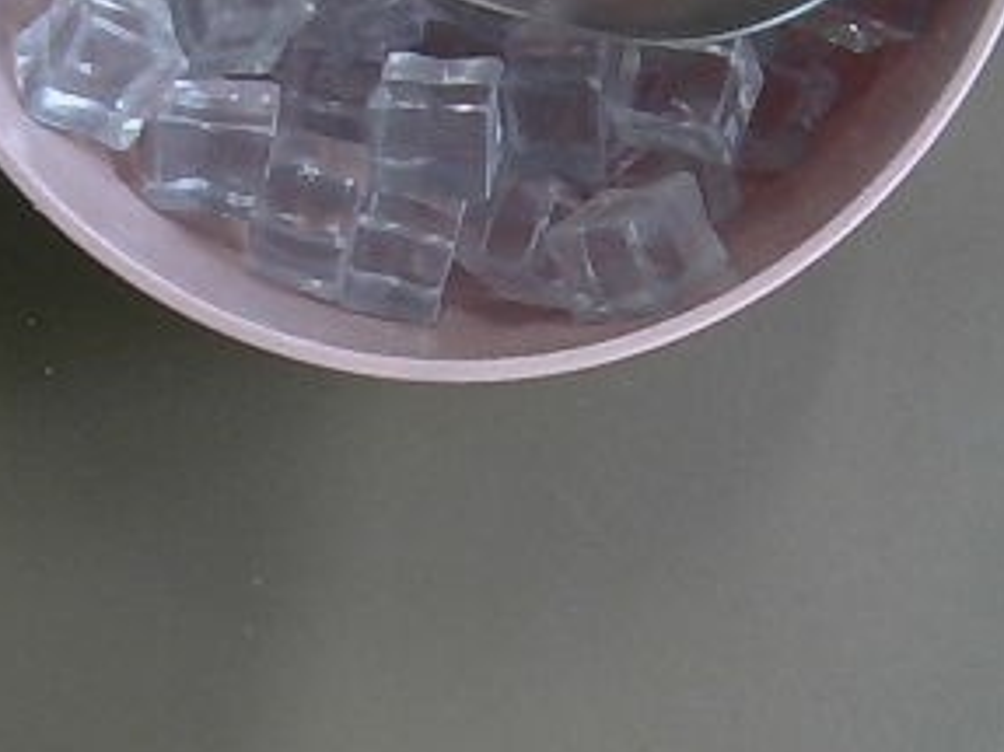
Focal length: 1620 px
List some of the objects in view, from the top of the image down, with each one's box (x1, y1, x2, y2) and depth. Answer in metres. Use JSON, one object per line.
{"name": "clear ice cube", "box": [504, 21, 619, 185], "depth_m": 0.304}
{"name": "clear ice cube", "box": [738, 24, 843, 175], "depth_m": 0.311}
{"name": "clear ice cube", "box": [276, 35, 381, 143], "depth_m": 0.310}
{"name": "clear ice cube", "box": [609, 38, 763, 164], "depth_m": 0.302}
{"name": "clear ice cube", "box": [371, 52, 504, 203], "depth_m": 0.308}
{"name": "clear ice cube", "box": [136, 77, 280, 217], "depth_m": 0.312}
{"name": "clear ice cube", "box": [248, 126, 371, 301], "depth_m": 0.316}
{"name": "clear ice cube", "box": [549, 175, 731, 318], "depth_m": 0.298}
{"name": "clear ice cube", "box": [458, 175, 581, 308], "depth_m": 0.311}
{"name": "clear ice cube", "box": [339, 185, 465, 325], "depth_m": 0.316}

